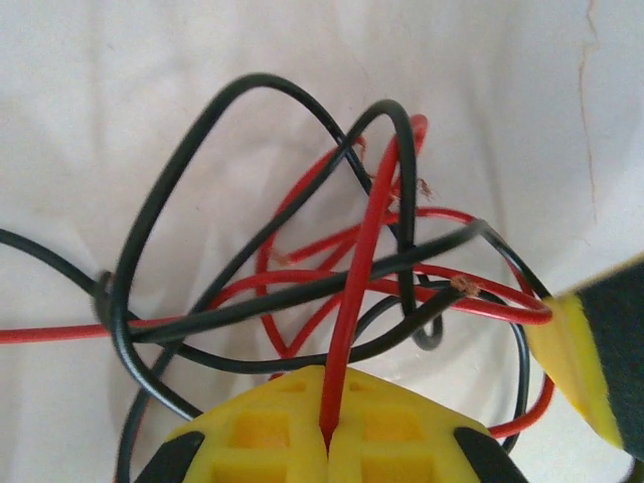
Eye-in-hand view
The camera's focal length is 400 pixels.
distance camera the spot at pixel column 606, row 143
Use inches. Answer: About 6.4 in.
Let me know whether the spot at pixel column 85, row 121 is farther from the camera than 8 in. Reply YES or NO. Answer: NO.
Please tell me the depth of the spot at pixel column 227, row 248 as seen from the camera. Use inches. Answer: About 4.5 in.
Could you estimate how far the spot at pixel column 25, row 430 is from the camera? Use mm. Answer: About 96 mm.
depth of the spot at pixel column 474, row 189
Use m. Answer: About 0.141 m.
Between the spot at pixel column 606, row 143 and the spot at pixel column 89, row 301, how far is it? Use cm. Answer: About 19.6 cm.
